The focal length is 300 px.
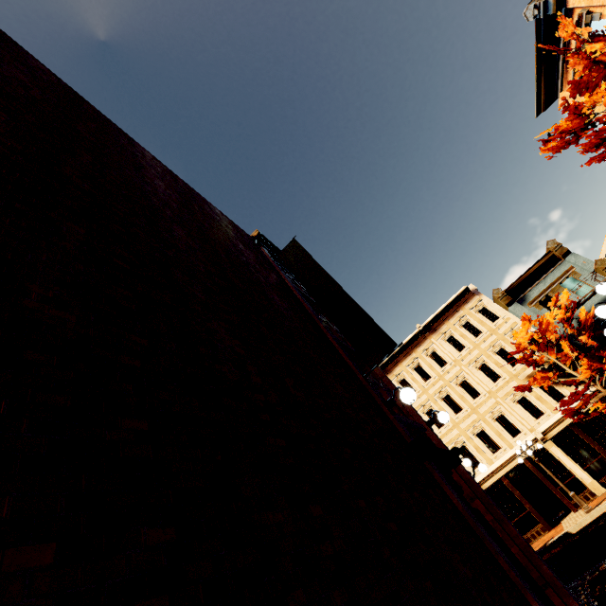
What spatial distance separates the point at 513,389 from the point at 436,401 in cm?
494

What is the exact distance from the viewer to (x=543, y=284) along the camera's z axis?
837 inches

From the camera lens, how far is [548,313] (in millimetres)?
18703

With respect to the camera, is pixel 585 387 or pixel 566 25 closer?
pixel 566 25

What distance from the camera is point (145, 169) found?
601 centimetres

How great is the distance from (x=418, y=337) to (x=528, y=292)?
8.25 metres

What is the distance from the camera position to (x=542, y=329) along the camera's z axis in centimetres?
1772

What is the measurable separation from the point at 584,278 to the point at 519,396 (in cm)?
838

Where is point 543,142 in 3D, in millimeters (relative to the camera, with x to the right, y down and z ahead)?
(10438, -6952, 13125)

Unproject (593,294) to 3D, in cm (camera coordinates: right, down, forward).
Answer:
(1836, -51, 1917)

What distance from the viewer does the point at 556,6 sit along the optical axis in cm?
1384

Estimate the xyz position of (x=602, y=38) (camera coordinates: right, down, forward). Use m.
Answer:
(10.23, -9.03, 10.34)

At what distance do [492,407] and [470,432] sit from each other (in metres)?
2.24

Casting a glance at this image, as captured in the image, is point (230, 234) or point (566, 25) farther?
point (566, 25)

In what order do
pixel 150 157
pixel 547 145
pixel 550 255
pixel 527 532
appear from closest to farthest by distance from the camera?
pixel 150 157 < pixel 547 145 < pixel 527 532 < pixel 550 255

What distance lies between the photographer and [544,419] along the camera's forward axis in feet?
61.2

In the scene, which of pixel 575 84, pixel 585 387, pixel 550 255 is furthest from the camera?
pixel 550 255

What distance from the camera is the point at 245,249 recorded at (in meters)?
7.86

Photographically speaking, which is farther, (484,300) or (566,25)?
(484,300)

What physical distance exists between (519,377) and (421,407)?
6737 millimetres

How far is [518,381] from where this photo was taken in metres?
20.0

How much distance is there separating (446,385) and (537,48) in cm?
2045

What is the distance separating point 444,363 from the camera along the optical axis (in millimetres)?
23219
